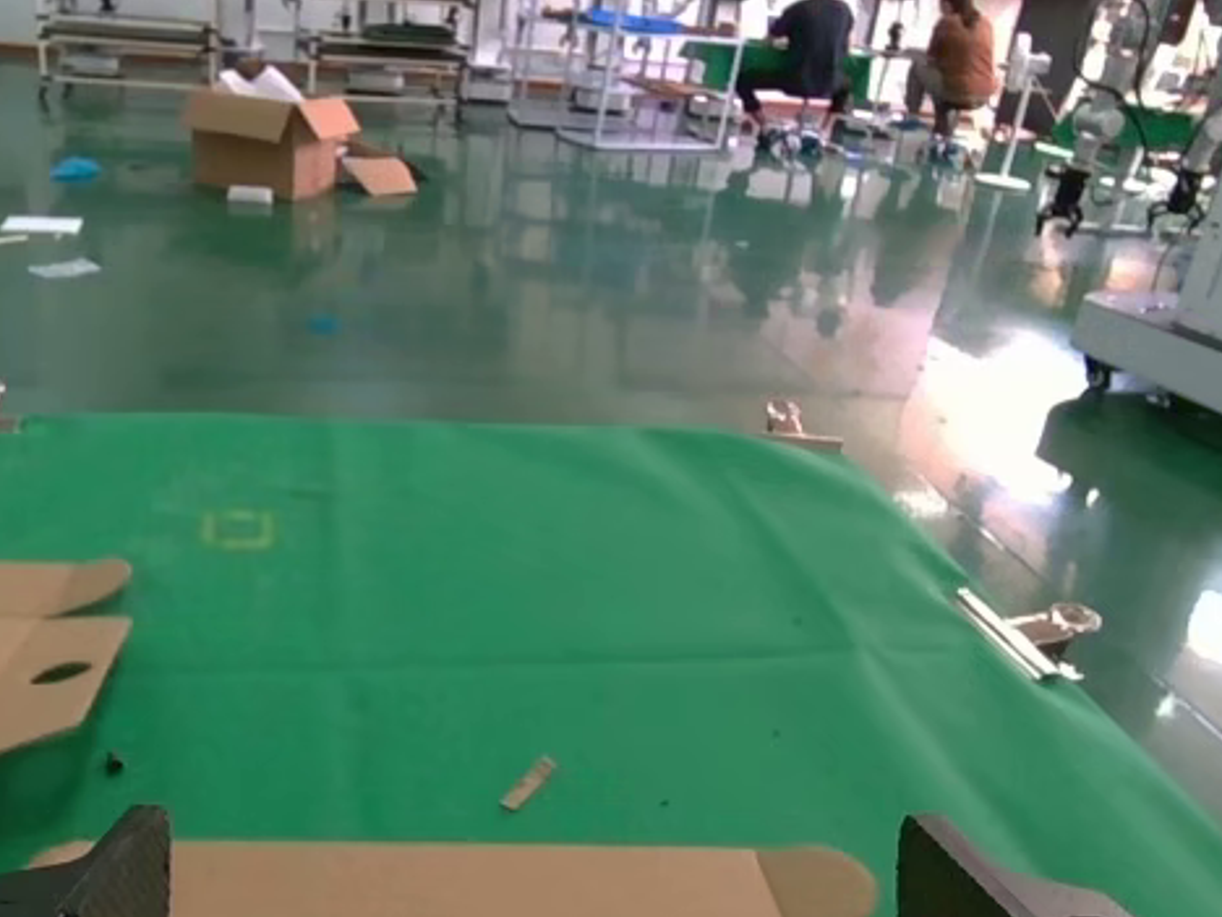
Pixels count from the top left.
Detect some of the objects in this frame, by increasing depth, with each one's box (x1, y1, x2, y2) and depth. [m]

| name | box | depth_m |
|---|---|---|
| open cardboard box | [185, 89, 358, 201] | 4.109 |
| brown cardboard scrap | [342, 157, 418, 196] | 4.525 |

